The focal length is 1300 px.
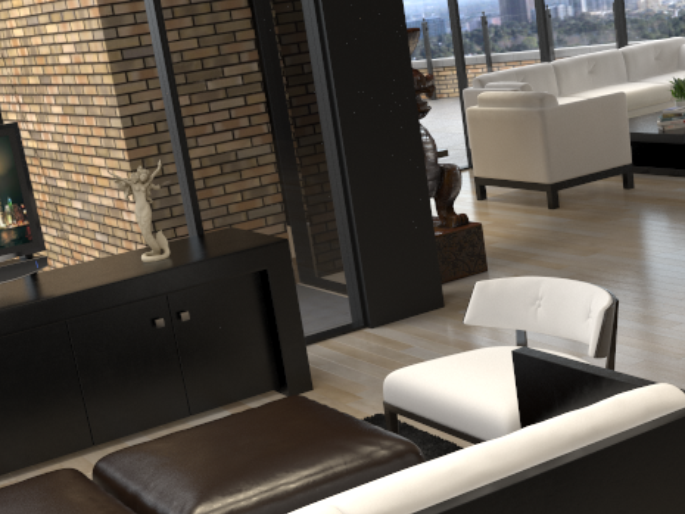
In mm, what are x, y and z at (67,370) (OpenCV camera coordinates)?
(-1183, 493, 5681)

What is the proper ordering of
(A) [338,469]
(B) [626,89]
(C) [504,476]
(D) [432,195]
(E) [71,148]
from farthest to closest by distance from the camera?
(B) [626,89]
(D) [432,195]
(E) [71,148]
(A) [338,469]
(C) [504,476]

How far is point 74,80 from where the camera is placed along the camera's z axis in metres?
6.30

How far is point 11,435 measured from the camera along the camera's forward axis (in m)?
5.59

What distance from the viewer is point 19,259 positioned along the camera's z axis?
5810 mm

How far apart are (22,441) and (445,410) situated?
2.08 meters

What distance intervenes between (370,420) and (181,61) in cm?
212

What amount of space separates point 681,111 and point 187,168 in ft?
16.8

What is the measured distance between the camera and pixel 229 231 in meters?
6.44

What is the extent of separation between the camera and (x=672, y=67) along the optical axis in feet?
42.1

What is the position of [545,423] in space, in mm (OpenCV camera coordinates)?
(470, 385, 2969)

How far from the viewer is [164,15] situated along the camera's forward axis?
255 inches

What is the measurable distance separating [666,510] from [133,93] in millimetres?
4094

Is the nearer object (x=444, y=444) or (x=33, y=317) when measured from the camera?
(x=444, y=444)

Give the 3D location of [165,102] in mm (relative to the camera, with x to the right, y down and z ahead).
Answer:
(-859, -750, 6526)

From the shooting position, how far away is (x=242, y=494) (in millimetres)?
3787

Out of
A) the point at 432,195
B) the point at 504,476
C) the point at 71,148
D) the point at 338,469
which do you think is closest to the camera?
the point at 504,476

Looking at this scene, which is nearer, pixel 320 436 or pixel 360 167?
pixel 320 436

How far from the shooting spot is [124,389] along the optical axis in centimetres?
582

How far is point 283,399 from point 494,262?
3.89 metres

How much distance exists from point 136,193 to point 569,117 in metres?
4.58

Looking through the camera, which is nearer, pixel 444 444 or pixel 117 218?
pixel 444 444

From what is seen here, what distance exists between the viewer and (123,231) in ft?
21.3
